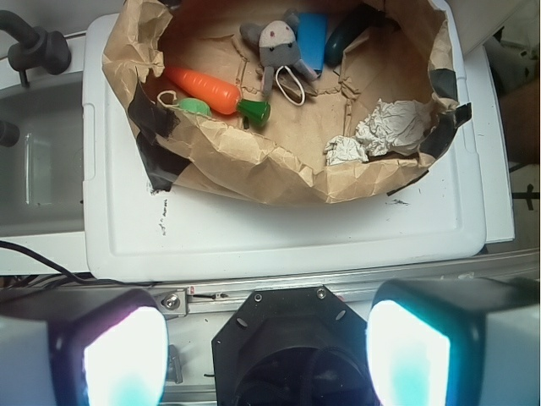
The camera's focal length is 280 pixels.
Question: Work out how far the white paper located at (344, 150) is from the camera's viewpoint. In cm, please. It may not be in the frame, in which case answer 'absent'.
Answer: roughly 27.1 centimeters

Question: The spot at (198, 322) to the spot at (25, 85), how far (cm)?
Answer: roughly 33.2 centimeters

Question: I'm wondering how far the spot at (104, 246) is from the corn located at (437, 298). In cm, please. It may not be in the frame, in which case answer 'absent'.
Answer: absent

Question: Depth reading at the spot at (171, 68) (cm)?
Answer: roughly 29.2 centimeters

